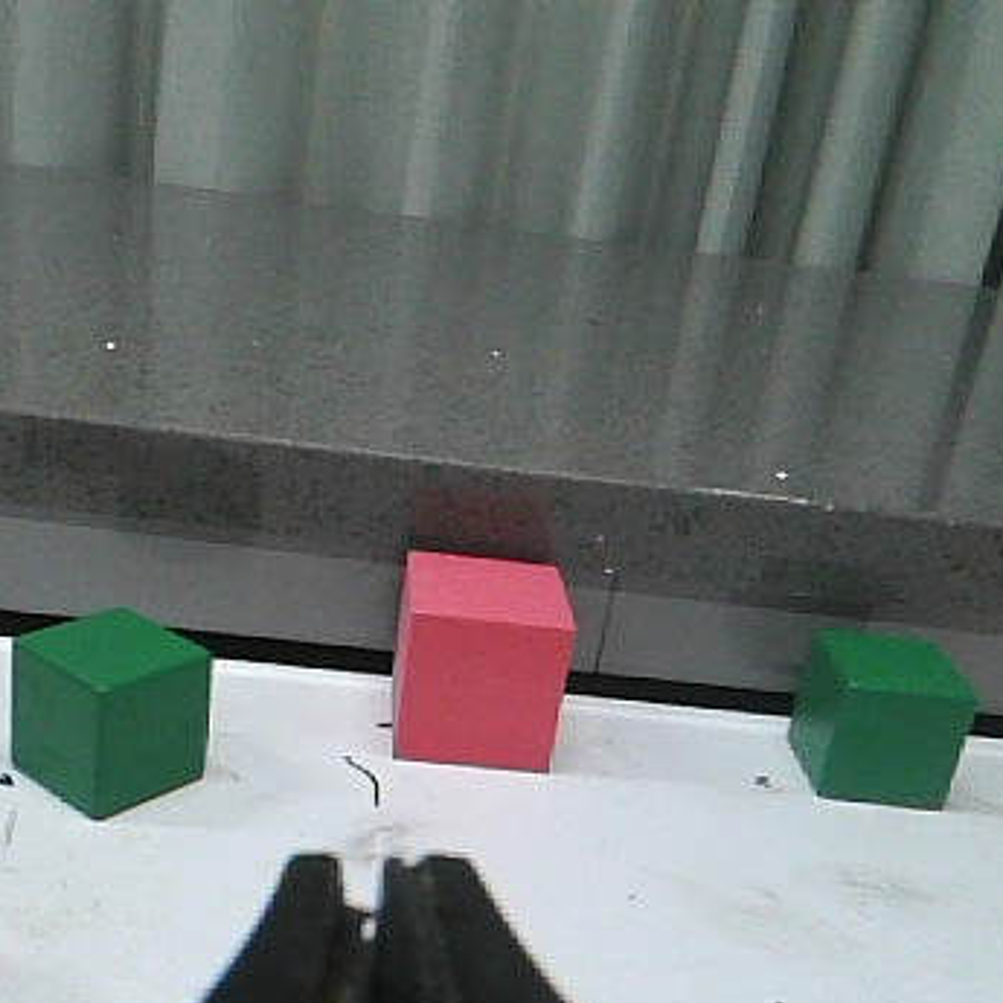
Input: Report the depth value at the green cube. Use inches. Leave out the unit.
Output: 17.7
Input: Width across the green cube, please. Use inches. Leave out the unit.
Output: 2.5
